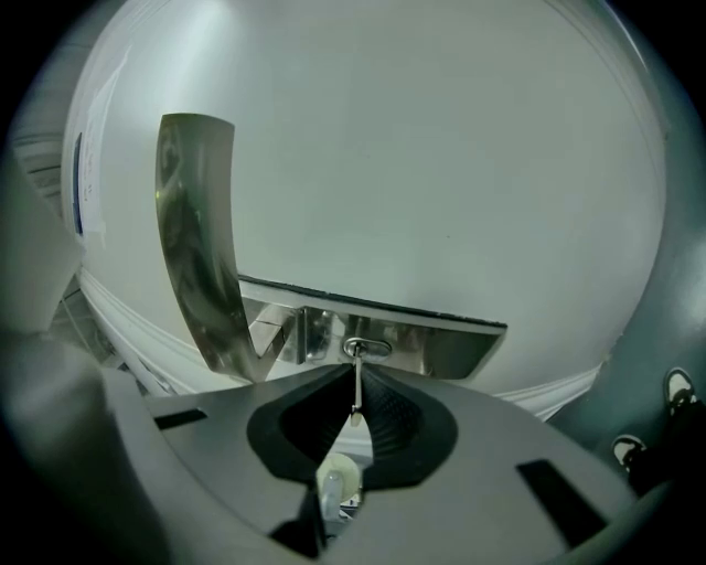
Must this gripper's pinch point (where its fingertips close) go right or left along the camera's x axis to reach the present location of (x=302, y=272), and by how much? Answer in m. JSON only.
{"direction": "left", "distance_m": 0.030}

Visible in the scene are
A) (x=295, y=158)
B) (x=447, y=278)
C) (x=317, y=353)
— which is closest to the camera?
(x=295, y=158)

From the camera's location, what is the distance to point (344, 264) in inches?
4.34

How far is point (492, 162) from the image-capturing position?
2.99 inches

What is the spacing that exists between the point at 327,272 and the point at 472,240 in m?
0.10

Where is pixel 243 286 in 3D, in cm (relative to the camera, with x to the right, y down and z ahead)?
(-8.6, 0.2, 11.3)

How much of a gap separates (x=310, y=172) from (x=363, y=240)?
2.07 inches

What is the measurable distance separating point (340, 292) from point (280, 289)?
0.04 meters

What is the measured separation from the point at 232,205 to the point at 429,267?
144 mm

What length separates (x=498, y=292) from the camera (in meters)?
0.11

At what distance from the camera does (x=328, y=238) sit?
0.10 metres

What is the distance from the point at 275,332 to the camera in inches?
4.80

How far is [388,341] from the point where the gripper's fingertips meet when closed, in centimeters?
3.7

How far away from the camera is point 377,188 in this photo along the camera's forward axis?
9.0 centimetres

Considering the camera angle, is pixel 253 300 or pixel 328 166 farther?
pixel 253 300

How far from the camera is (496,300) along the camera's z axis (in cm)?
11.6

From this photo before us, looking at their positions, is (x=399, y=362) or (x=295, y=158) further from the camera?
(x=399, y=362)

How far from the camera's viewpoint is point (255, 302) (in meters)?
0.12

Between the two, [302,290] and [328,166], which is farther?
[302,290]

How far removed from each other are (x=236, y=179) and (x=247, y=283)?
2.94 inches

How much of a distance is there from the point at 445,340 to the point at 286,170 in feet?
0.55

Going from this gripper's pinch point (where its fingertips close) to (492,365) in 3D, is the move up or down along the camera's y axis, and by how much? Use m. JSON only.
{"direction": "down", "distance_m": 0.043}

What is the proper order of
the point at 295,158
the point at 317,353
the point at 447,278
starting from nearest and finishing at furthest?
the point at 295,158
the point at 447,278
the point at 317,353

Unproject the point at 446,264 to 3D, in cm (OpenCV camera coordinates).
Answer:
(6.2, -1.3, 10.6)

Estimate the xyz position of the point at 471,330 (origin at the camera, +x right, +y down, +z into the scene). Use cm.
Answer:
(9.5, 3.9, 11.9)

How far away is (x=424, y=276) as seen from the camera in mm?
111

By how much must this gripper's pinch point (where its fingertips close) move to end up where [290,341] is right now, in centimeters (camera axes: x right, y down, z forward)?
(-4.5, -0.7, 1.6)
